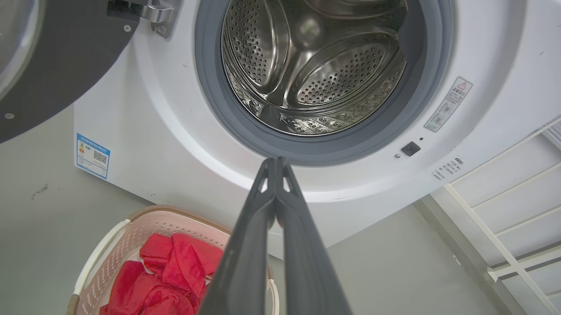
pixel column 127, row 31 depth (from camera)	24.1 cm
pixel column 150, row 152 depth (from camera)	40.9 cm
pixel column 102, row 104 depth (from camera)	35.6 cm
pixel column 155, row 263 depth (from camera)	40.3 cm
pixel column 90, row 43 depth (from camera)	22.1 cm
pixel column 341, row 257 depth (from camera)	78.7 cm
